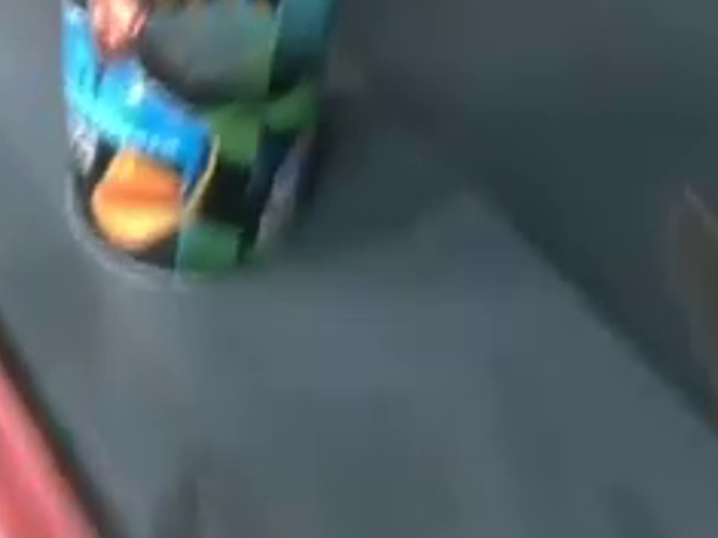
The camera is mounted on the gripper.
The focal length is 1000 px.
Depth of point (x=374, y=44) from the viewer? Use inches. 14.9 inches
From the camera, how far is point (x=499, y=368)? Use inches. 12.0 inches
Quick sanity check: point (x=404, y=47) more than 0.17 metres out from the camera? yes
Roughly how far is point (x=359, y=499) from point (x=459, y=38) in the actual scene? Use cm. 19.0 centimetres
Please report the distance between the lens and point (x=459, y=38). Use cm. 38.5 centimetres
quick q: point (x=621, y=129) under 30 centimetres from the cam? no
